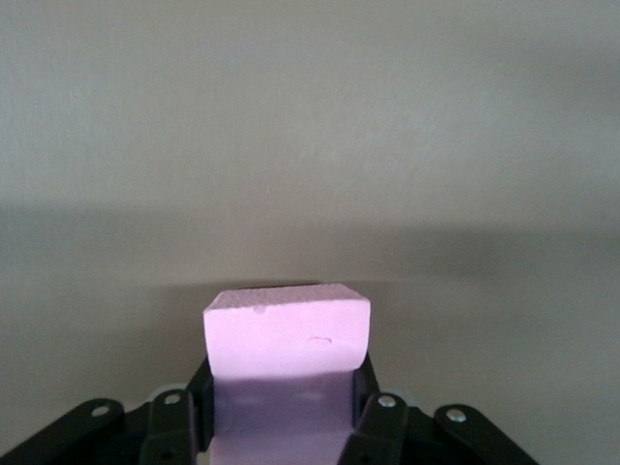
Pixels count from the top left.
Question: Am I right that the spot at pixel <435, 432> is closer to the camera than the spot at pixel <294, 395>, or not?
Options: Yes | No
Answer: Yes

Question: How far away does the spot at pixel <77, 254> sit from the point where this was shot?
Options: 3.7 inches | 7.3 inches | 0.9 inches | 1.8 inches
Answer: 7.3 inches

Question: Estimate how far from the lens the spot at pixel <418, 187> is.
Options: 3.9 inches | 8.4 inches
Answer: 8.4 inches

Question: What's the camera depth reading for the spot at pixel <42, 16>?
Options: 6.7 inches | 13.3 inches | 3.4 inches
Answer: 6.7 inches

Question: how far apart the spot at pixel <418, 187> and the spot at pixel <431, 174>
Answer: 0.4 inches

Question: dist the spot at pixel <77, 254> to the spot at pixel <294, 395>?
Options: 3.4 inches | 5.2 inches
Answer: 5.2 inches

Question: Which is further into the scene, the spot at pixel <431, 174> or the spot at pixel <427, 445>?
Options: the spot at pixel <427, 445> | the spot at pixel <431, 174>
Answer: the spot at pixel <431, 174>

